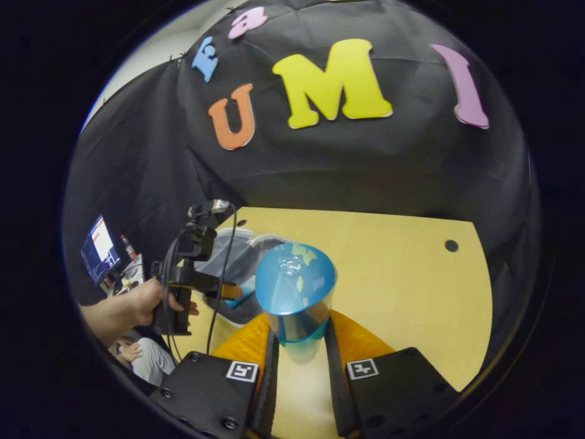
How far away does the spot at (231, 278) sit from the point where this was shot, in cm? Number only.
49.9
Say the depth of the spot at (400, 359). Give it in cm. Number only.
6.1
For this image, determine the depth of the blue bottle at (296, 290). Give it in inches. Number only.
3.0
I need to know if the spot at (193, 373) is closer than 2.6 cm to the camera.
No
